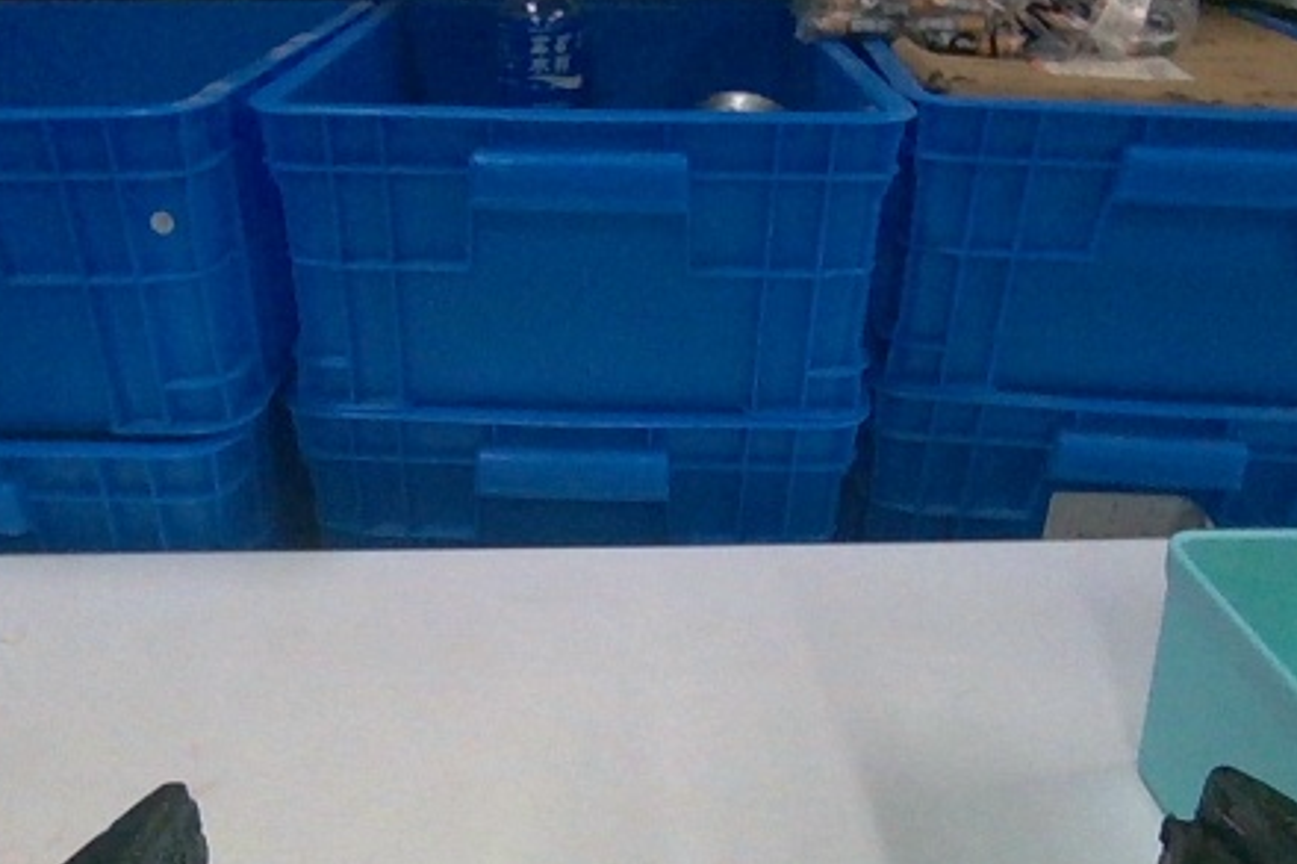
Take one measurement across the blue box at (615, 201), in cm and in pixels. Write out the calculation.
Actual size ≈ 29.0 cm
Opposite edges: (283, 199), (878, 204)
Size in pixels = sqrt((878 - 283)^2 + (204 - 199)^2) = 595 px
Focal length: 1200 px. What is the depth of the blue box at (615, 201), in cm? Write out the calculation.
Depth = focal length * actual size / size in pixels = 1200 * 29.0 / 595 = 58.5 cm
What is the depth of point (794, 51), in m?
0.853
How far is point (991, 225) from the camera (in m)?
0.620
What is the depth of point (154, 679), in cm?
52.0
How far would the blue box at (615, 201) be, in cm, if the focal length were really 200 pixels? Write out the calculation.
Depth = focal length * actual size / size in pixels = 200 * 29.0 / 595 = 9.7 cm
